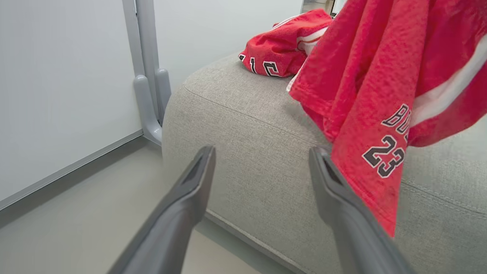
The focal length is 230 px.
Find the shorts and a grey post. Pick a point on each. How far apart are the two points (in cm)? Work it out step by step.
Shorts: at (399, 72), depth ≈ 20.5 cm
Grey post: at (149, 72), depth ≈ 63.7 cm
Gap in the image plane ≈ 45.1 cm
Depth gap = 63.7 − 20.5 = 43.2 cm
Total distance = √(gap in the image plane² + depth gap²) = √(45.1² + 43.2²) = 62.5 cm
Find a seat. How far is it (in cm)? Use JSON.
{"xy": [255, 135], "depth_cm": 34.5}
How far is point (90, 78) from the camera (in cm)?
51.5
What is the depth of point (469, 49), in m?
0.187
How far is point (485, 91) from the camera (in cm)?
19.1
